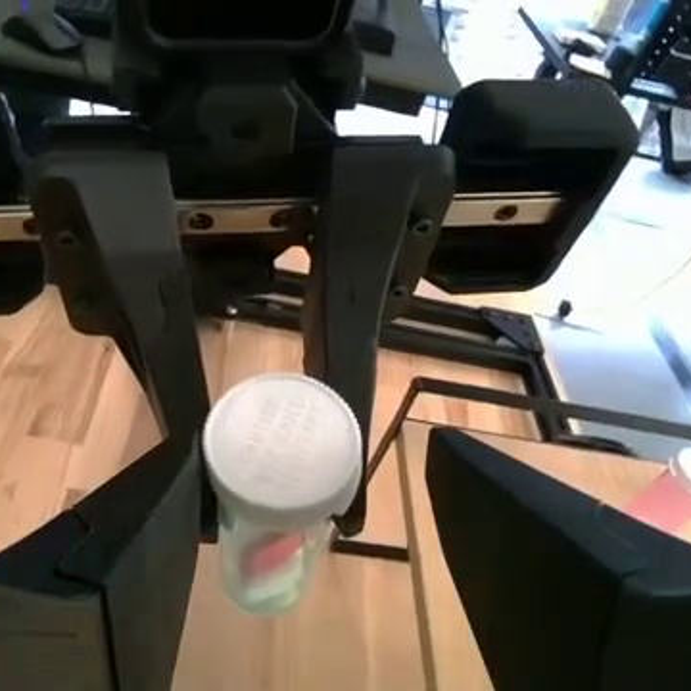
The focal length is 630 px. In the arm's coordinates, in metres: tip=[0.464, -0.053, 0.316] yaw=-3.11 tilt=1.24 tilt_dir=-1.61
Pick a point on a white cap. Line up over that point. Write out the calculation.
White cap: pixel (281, 432)
Where the gripper would land: (325, 451)
Offset right in the image ~ -0.010 m
Offset up in the image ~ -0.005 m (measured parallel to the ground, though from here the point appears above the landing spot)
Image right, in the arm's axes = (cos(yaw), sin(yaw)) = (cos(-3.11), sin(-3.11)) = (-1.000, -0.032)
Image up, in the arm's axes = (-sin(yaw), cos(yaw)) = (0.032, -1.000)
Move = offset right * image right + offset up * image up = -0.010 * (-1.000, -0.032) + (-0.005) * (0.032, -1.000) = (0.010, 0.005) m
Goal = tip + move = (0.464, -0.053) + (0.010, 0.005) = (0.474, -0.048) m
Distance to move = sqrt(0.010**2 + 0.005**2) = 0.011 m
Lined up before moving (within 0.02 m)? 0.011 < 0.02, so yes
